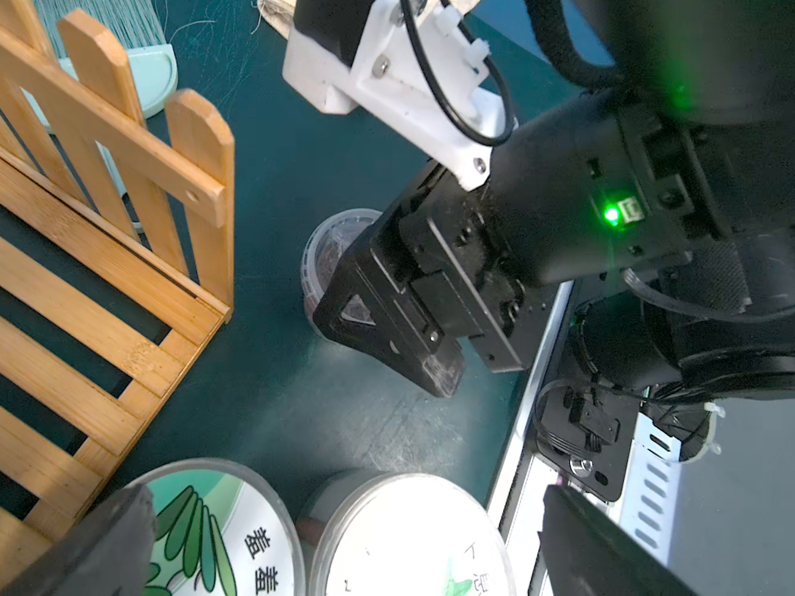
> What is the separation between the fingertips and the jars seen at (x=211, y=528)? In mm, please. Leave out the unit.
81
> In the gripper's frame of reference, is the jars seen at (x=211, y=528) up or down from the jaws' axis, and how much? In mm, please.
down 58
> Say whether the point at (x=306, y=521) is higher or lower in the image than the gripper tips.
lower
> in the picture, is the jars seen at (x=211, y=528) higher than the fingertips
no
